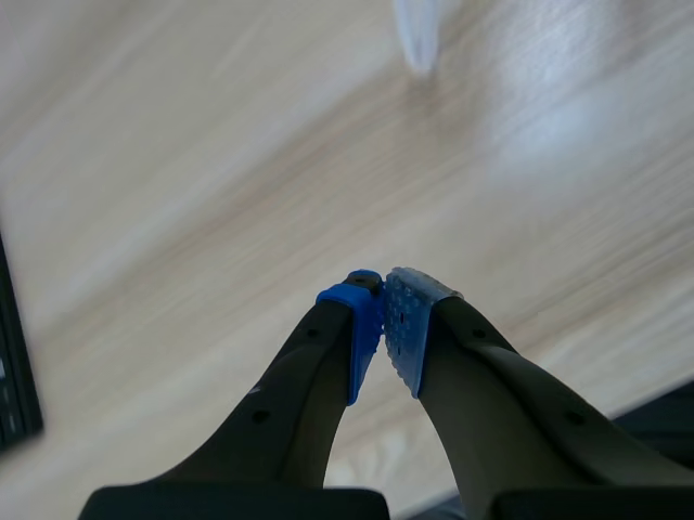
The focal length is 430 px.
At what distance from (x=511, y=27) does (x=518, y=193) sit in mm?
85

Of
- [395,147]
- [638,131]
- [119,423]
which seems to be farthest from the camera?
[119,423]

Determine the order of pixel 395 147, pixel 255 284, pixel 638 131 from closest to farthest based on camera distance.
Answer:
pixel 638 131 < pixel 395 147 < pixel 255 284

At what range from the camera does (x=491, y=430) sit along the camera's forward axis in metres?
0.075

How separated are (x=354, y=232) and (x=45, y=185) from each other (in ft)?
0.848

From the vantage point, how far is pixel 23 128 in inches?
13.45

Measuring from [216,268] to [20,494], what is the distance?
0.710 feet

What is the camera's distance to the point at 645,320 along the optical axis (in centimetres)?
17.4

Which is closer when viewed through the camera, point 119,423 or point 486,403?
point 486,403

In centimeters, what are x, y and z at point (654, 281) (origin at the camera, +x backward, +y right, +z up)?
(-17.4, 12.6, -0.5)

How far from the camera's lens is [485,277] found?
0.199 m

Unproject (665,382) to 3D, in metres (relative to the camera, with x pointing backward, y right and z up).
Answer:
(-0.169, 0.126, -0.046)

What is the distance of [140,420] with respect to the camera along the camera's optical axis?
26.1cm

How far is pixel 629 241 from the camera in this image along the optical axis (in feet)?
0.588

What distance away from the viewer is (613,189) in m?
0.184

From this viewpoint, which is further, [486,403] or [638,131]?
[638,131]

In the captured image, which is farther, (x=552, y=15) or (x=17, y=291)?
(x=17, y=291)

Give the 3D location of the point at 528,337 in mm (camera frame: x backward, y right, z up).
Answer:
(-189, 79, -31)

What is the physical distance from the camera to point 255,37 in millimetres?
267

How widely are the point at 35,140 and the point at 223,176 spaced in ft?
0.629

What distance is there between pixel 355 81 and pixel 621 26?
0.129m

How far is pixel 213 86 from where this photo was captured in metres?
0.275

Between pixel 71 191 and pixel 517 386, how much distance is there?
0.344 m
